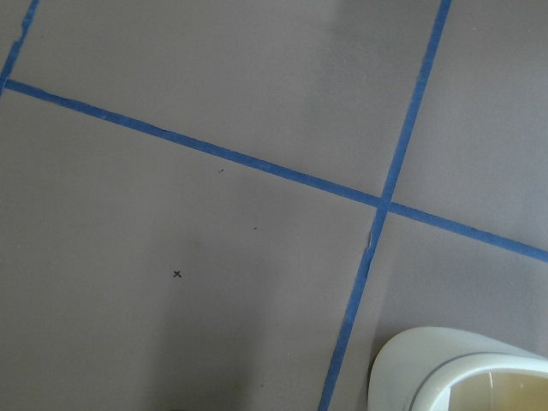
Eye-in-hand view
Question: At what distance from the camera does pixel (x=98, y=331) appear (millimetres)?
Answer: Depth: 371 mm.

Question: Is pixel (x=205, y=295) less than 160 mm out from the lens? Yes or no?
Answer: no

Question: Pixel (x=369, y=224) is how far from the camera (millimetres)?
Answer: Maybe 380 mm.

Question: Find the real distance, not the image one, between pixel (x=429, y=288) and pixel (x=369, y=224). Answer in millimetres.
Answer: About 81 mm apart.

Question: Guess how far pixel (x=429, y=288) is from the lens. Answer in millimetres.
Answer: Somewhere near 372 mm.

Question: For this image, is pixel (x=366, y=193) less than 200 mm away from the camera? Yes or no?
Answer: no

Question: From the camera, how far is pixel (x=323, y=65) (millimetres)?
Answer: That's 398 mm.

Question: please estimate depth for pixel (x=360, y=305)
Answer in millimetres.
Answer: The camera is 371 mm from pixel (x=360, y=305).

